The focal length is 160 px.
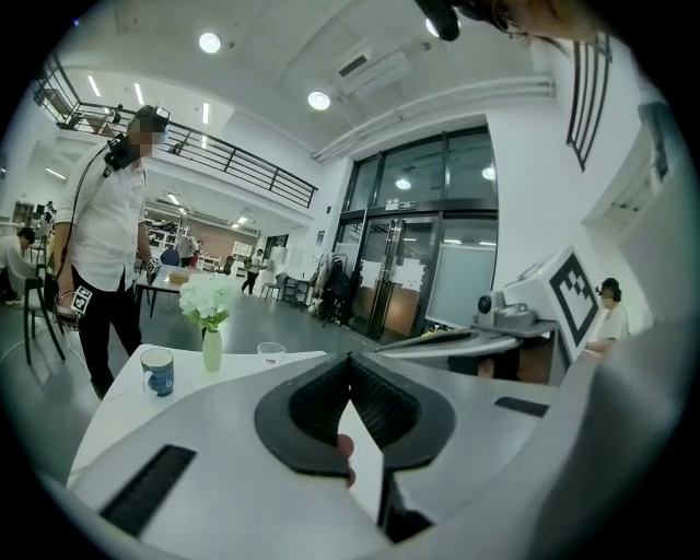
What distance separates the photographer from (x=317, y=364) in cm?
8.7

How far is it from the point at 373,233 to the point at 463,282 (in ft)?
6.58

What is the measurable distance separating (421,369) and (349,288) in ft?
10.40

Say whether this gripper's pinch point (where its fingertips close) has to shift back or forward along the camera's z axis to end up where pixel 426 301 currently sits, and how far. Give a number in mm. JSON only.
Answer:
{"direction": "forward", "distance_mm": 2326}

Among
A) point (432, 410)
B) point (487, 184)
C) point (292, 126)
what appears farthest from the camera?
point (292, 126)

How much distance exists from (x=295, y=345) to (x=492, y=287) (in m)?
2.74

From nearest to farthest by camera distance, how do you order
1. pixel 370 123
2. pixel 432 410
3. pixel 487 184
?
pixel 432 410
pixel 487 184
pixel 370 123

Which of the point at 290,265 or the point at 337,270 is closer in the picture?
the point at 337,270

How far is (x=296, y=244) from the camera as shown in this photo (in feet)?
15.60

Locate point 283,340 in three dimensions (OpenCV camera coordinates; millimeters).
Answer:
(-891, 941, 2143)

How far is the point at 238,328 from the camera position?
2089 mm

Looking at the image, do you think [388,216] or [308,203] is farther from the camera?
[308,203]

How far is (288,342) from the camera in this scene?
211.9cm

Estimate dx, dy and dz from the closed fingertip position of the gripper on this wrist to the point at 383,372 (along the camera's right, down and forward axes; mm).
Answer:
(11, -2, -33)

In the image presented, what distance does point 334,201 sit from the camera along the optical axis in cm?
397.8

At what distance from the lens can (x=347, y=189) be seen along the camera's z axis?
4.12 metres

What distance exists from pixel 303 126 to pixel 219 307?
200.22 inches

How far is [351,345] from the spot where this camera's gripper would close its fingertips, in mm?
2688

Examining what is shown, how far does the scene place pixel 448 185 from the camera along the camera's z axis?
2.38 metres

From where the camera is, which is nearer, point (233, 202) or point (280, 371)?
point (280, 371)

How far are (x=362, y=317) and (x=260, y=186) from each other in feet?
12.67

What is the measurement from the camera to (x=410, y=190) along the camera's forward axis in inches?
115.44

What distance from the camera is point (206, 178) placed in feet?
8.57

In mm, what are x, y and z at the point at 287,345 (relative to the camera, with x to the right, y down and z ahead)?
(-808, 960, 2047)

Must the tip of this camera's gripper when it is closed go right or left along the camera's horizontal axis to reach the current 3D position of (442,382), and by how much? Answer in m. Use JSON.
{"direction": "right", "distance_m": 0.038}

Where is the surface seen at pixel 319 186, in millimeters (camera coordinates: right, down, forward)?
(-807, -2626, 4537)

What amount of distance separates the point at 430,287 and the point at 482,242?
3.426 feet
